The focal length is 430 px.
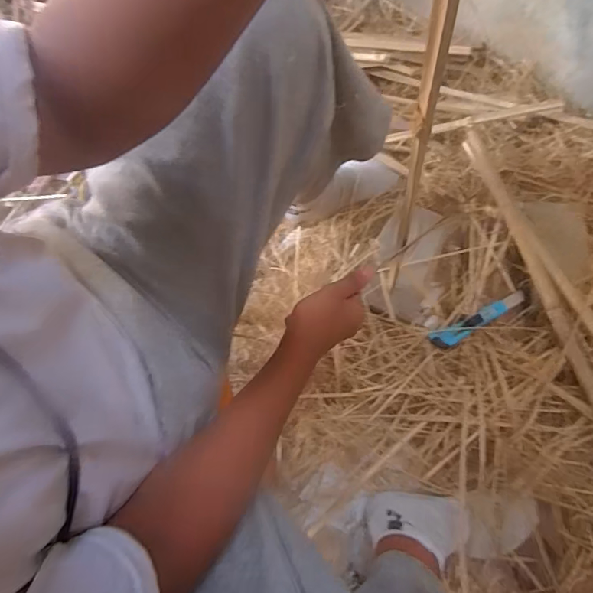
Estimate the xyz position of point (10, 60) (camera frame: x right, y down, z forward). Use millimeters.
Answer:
(-160, -132, 247)

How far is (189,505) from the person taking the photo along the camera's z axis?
13.83 inches

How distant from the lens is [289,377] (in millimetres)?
441

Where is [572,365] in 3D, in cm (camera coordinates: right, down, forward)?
(43.2, 10.8, 66.2)

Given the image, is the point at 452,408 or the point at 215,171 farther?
the point at 452,408

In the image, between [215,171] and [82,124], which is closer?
[82,124]

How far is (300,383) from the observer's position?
1.446ft

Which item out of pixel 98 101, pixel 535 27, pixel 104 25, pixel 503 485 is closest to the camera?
pixel 104 25

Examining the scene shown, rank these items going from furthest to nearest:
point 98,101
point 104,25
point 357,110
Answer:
1. point 357,110
2. point 98,101
3. point 104,25

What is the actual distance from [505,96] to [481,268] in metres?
0.391

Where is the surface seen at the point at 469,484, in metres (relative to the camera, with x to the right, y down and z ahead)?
(0.262, 0.284, 0.648)

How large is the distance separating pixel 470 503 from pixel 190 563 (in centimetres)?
46.7

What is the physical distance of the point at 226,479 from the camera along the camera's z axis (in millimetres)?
371

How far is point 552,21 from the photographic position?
2.455 ft

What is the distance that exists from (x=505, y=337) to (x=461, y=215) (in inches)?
9.40

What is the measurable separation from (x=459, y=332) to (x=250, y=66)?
19.87 inches

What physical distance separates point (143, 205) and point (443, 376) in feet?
1.698

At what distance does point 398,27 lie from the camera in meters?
0.905

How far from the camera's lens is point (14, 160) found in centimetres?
26.5

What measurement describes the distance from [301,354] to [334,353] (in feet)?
0.906

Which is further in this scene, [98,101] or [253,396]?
[253,396]

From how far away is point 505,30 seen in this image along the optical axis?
814mm

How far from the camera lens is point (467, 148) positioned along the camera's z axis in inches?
31.51
